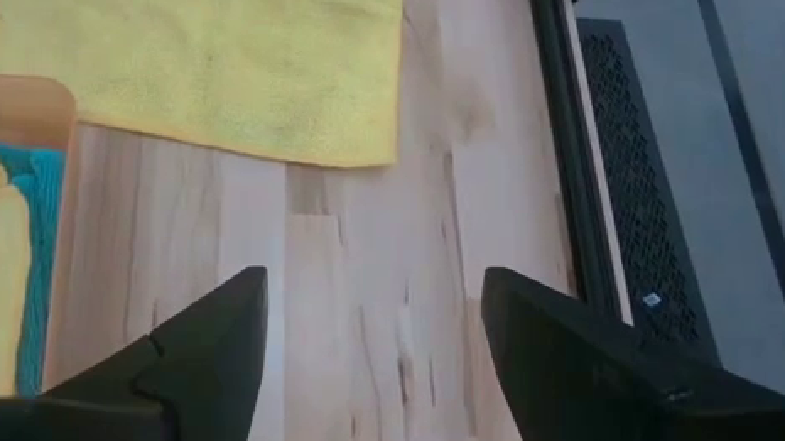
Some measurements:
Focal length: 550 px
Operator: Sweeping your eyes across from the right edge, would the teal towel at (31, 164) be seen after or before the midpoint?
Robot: After.
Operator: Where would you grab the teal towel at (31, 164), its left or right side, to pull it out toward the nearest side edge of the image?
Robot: Left.
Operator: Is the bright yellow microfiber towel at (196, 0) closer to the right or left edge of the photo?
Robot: Left.
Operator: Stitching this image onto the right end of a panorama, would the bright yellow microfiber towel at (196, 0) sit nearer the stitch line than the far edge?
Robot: Yes.
